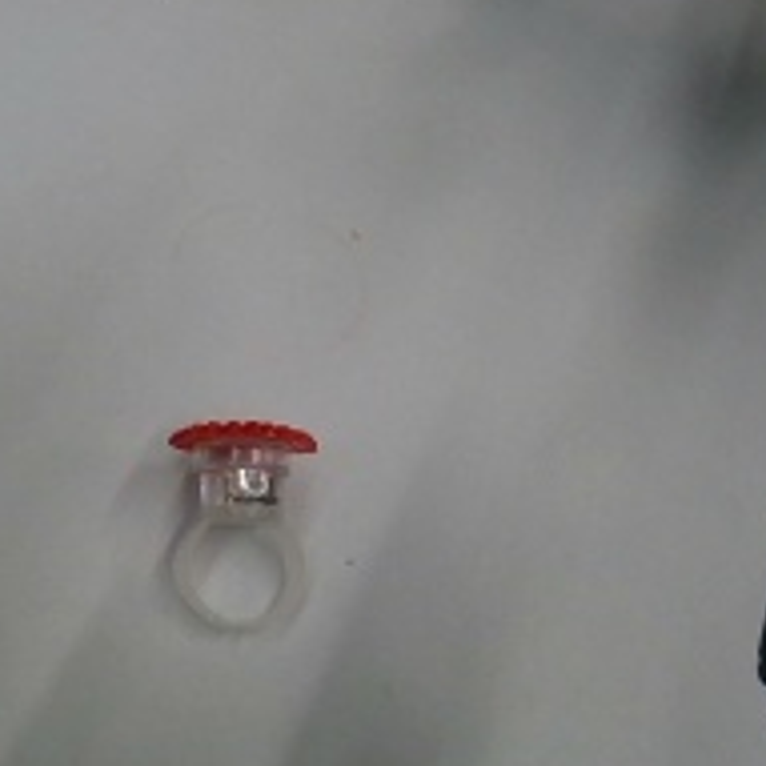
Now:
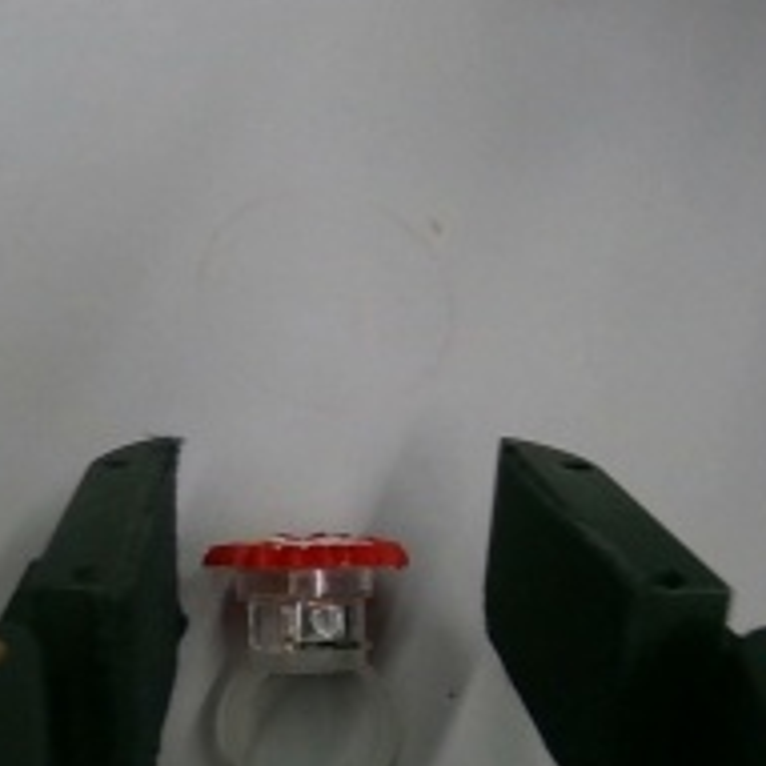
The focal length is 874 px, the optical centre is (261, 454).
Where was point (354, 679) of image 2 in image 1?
[274, 532]
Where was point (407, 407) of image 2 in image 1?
[326, 358]
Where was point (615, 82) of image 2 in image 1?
[498, 138]
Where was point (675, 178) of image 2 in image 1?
[539, 210]
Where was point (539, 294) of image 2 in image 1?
[431, 286]
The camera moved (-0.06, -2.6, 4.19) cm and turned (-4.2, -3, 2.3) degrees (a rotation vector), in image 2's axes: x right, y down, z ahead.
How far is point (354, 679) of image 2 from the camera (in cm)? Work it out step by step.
Same point in image 1: (274, 532)
Lens distortion: small
With the camera's turn undone = (274, 532) rotated by (4.2, 3, -2.3) degrees = (322, 466)
Parallax in y = 466 − 679 = -213 px
Pixels from centre = 466 − 454 = 12 px
Depth = (focal length × move down − pixels from centre × move ahead) ÷ parallax = (874 × (-2.6) − 12 × 4.19) ÷ (-213) = (-2272.4 − 50.28) ÷ (-213) = -2322.68 ÷ (-213) = 10.9 cm
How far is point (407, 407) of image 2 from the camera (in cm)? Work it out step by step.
Same point in image 1: (326, 358)
Lens distortion: small
With the camera's turn undone = (326, 358) rotated by (4.2, 3, -2.3) degrees = (368, 288)
Parallax in y = 288 − 407 = -119 px
Pixels from centre = 288 − 454 = -166 px
Depth = (focal length × move down − pixels from centre × move ahead) ÷ parallax = (874 × (-2.6) − (-166) × 4.19) ÷ (-119) = (-2272.4 − (-695.54)) ÷ (-119) = -1576.86 ÷ (-119) = 13.3 cm
